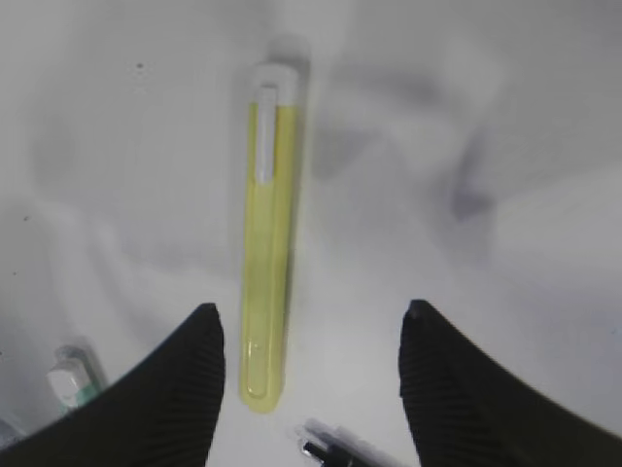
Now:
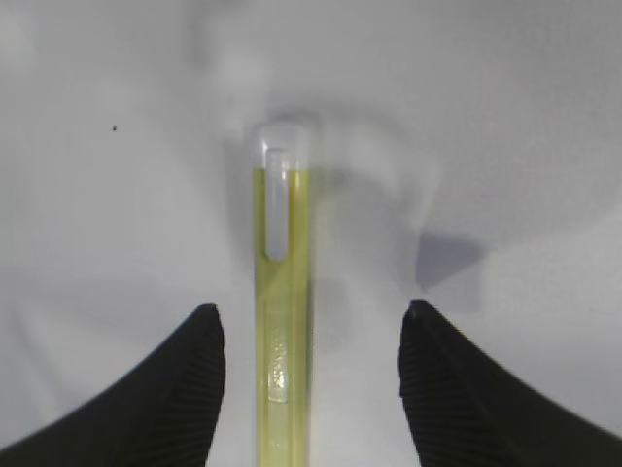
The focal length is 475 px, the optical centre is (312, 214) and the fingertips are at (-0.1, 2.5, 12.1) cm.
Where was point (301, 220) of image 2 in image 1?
[285, 151]
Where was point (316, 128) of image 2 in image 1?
[304, 69]
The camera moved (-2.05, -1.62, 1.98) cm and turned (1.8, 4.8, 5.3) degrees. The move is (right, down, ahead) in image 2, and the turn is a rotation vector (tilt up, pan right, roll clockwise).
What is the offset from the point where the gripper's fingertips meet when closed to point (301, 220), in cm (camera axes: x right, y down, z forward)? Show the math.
In image 1: (285, 151)
Lens distortion: small
With the camera's turn undone = (285, 151) rotated by (-1.8, -4.8, -5.3) degrees = (240, 170)
Parallax in x = 240 - 301 = -61 px
Pixels from centre = 240 - 312 = -72 px
Depth = (focal length * move right - pixels from centre * move ahead) / parallax = (475 * (-2.05) - (-72) * 1.98) / (-61) = (-973.75 - (-142.56)) / (-61) = -831.19 / (-61) = 13.6 cm
Right of the camera = (x - centre x) * depth / focal length = (301 - 312) * 13.6 / 475 = -0.3 cm
Down from the camera = (y - centre y) * depth / focal length = (220 - 214) * 13.6 / 475 = 0.2 cm
From the fingertips = (right, down, depth) - fingertips = (-0.3, 0.2, 13.6) - (-0.1, 2.5, 12.1) = (-0.2, -2.3, 1.5) cm
Would closing now pinch that exact spot? no
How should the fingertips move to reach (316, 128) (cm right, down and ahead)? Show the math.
In image 1: (304, 69)
Lens distortion: small
With the camera's turn undone = (304, 69) rotated by (-1.8, -4.8, -5.3) degrees = (252, 88)
Parallax in x = 252 - 316 = -64 px
Pixels from centre = 252 - 312 = -60 px
Depth = (focal length * move right - pixels from centre * move ahead) / parallax = (475 * (-2.05) - (-60) * 1.98) / (-64) = (-973.75 - (-118.8)) / (-64) = -854.95 / (-64) = 13.4 cm
Right of the camera = (x - centre x) * depth / focal length = (316 - 312) * 13.4 / 475 = 0.1 cm
Down from the camera = (y - centre y) * depth / focal length = (128 - 214) * 13.4 / 475 = -2.4 cm
From the fingertips = (right, down, depth) - fingertips = (0.1, -2.4, 13.4) - (-0.1, 2.5, 12.1) = (0.2, -4.9, 1.3) cm
Would closing now pinch that exact spot? no
